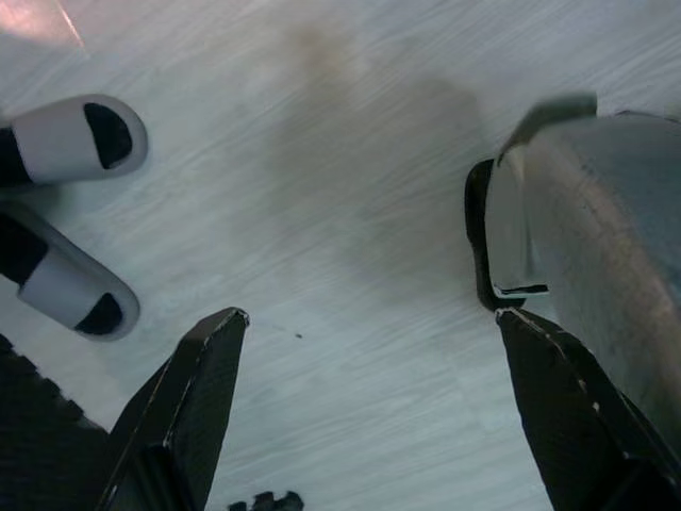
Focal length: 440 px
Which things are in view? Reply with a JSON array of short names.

["pair of slippers", "pale floor", "black gripper fingers", "large grey object", "dark mat with jagged edge"]

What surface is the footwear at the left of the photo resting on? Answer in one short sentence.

The footwear is on the pale, streaky floor.

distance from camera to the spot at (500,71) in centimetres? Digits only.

47.0

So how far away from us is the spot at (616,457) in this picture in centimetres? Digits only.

6.7

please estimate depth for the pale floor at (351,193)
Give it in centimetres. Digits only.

52.2

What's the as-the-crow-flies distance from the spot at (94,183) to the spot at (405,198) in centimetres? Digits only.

39.4

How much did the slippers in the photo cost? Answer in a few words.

Can't tell from the photo.

